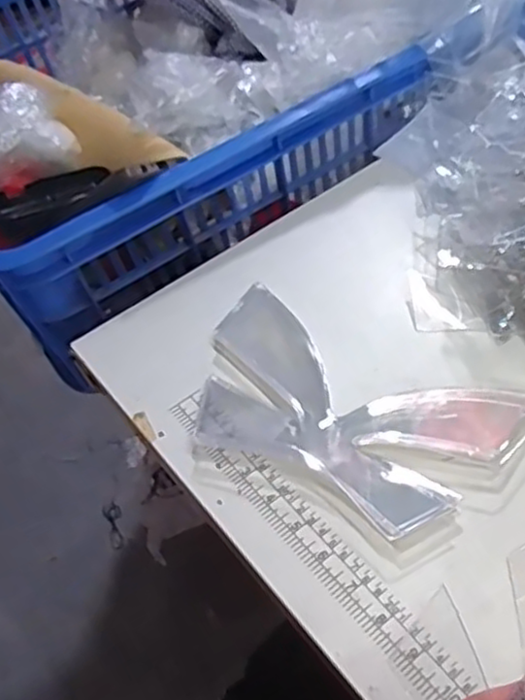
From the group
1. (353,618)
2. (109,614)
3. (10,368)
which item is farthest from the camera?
(10,368)

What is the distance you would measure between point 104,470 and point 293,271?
90.0cm

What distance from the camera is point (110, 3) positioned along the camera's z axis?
0.813m

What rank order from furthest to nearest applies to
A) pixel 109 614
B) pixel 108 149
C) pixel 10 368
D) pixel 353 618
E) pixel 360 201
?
pixel 10 368, pixel 109 614, pixel 108 149, pixel 360 201, pixel 353 618

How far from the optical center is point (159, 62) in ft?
2.168

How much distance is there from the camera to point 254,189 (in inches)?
24.35

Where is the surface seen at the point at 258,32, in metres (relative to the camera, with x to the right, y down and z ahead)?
(0.001, -0.313, 0.739)

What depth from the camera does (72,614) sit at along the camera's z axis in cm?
119.0

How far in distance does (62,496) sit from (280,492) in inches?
38.21

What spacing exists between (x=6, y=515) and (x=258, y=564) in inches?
40.38

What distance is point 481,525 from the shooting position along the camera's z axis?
0.397m

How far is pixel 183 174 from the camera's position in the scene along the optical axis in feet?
1.801

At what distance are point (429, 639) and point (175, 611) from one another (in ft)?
2.829

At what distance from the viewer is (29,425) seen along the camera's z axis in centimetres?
138.2

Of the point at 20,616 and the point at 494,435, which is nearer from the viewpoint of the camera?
the point at 494,435

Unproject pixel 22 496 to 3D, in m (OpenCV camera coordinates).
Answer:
(-0.434, 0.277, 1.318)

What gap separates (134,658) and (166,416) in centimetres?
81.4

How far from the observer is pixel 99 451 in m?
1.347

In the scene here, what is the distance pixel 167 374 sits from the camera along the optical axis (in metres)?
0.505

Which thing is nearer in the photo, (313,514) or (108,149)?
(313,514)

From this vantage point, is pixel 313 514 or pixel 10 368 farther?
pixel 10 368

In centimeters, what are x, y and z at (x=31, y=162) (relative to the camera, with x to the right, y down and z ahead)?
(-19.0, -15.3, 63.5)

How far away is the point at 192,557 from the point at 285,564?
0.797 meters
